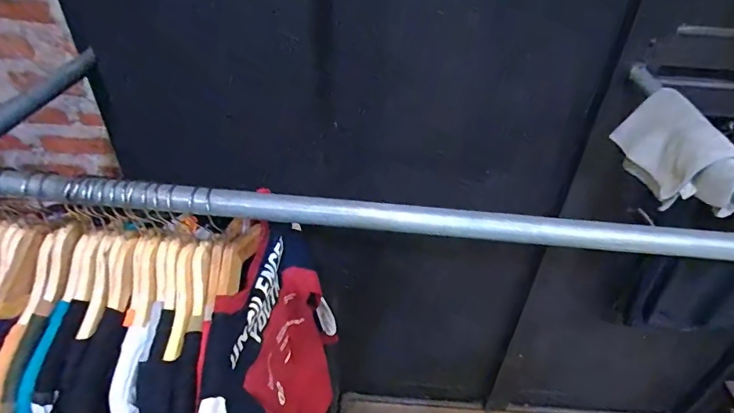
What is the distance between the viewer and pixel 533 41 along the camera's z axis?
2.647 feet

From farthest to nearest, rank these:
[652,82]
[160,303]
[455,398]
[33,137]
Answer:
[455,398], [33,137], [652,82], [160,303]

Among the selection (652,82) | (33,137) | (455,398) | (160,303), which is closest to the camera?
(160,303)

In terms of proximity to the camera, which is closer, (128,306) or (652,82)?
(128,306)

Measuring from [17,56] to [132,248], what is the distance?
47.1cm

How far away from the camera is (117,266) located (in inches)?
20.18

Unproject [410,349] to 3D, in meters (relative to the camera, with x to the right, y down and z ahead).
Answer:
(0.152, 0.494, 1.508)

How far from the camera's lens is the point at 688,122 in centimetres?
61.5

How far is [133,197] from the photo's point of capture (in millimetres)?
474

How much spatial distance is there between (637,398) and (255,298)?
4.566ft

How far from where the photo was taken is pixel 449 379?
1.518m

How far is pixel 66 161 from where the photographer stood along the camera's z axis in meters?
0.907

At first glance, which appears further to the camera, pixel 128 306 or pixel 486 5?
pixel 486 5

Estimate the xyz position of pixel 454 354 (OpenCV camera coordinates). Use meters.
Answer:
(0.308, 0.520, 1.525)

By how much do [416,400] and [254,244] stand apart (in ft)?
3.858

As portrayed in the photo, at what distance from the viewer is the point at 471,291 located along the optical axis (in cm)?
149.3

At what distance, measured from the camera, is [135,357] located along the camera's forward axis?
0.483 meters

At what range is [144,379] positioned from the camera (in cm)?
47.7

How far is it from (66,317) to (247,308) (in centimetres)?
19.8

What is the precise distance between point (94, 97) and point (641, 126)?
0.884 m

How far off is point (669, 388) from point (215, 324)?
1464 mm

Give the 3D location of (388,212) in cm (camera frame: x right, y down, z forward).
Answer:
(2.4, 0.8, 47.1)

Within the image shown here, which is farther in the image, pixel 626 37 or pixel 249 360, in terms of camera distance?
pixel 626 37
